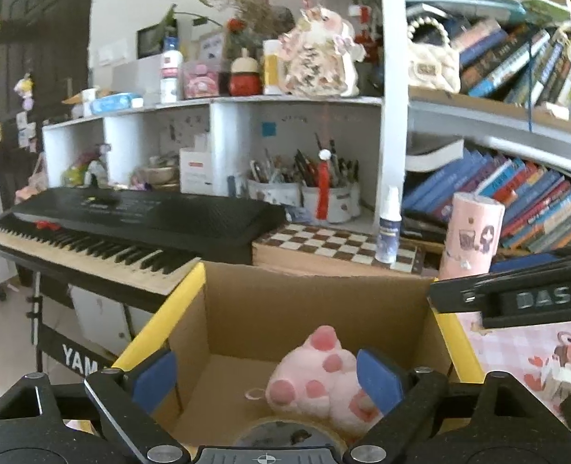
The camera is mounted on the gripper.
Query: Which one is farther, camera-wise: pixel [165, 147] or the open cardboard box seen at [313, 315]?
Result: Pixel [165, 147].
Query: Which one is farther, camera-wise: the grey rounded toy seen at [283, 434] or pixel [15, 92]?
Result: Pixel [15, 92].
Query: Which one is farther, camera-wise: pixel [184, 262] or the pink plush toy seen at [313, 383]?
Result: Pixel [184, 262].
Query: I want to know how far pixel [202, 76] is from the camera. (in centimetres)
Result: 76.1 centimetres.
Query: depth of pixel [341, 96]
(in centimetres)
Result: 59.2 centimetres.
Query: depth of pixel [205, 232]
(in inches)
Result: 25.3 inches.
